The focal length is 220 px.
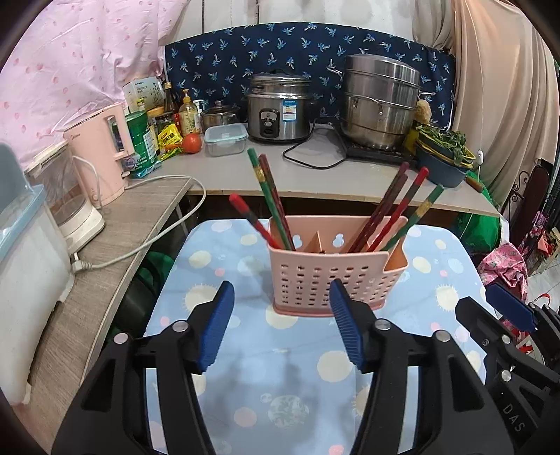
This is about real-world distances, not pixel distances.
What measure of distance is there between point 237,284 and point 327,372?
20.9 cm

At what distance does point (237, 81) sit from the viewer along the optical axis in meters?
0.837

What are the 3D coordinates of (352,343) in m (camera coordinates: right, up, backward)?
(0.030, -0.048, -0.075)

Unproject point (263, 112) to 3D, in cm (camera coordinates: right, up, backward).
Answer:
(-5.9, 39.2, -65.9)

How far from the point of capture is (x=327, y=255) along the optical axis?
0.716 feet

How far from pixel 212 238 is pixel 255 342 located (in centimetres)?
24.6

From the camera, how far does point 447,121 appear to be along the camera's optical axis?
0.705m

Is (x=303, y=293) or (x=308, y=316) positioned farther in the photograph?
(x=308, y=316)

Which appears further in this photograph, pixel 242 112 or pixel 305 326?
pixel 242 112

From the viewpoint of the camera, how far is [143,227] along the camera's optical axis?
37.0cm

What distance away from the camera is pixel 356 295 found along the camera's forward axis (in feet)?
0.907

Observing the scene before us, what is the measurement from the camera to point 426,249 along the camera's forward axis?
15.96 inches

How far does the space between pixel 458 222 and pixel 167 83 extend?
4.589ft

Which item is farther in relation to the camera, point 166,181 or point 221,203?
point 221,203

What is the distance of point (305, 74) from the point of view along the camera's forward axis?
0.788 m

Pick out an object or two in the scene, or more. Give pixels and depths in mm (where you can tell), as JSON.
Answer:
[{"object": "desk", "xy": [217, 354]}, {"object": "pink basket", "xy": [309, 275], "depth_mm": 247}]

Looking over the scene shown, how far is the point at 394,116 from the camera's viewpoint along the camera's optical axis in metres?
0.542

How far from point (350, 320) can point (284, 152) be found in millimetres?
657
